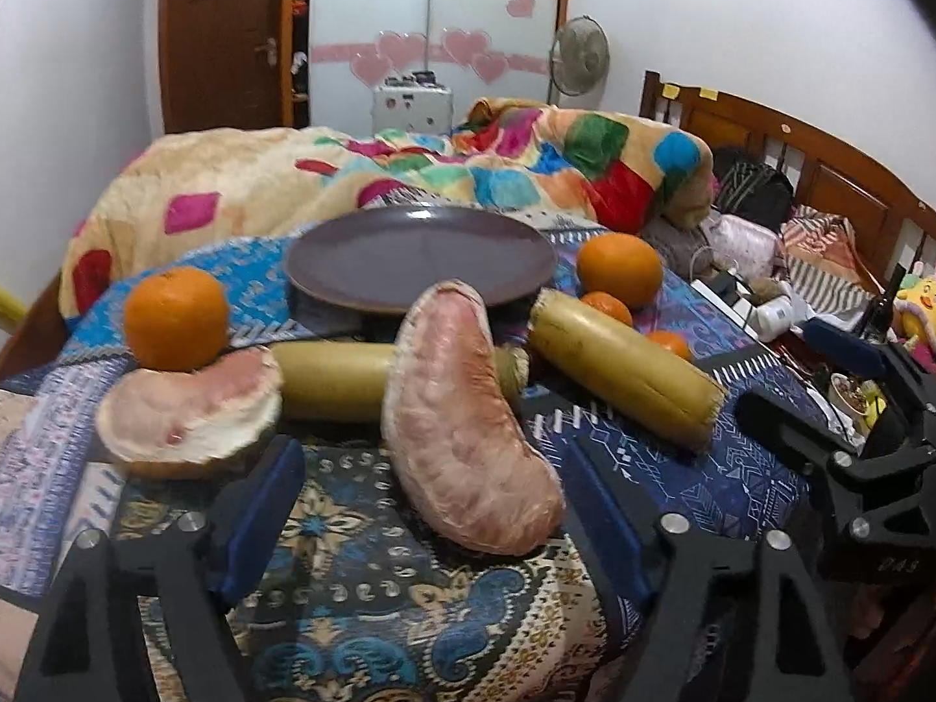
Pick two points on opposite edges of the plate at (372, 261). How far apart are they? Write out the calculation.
Real size ≈ 18.8 cm
Edges: (285, 260), (555, 260)
Size in the image = 555 − 285 = 270 px
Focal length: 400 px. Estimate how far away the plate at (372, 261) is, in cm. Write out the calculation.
Depth = focal length × real size ÷ size in the image = 400 × 18.8 ÷ 270 = 27.9 cm
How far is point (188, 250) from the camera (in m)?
0.471
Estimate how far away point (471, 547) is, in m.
0.115
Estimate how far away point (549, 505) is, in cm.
12.0
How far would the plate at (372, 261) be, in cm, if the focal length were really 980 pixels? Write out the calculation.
Depth = focal length × real size ÷ size in the image = 980 × 18.8 ÷ 270 = 68.2 cm
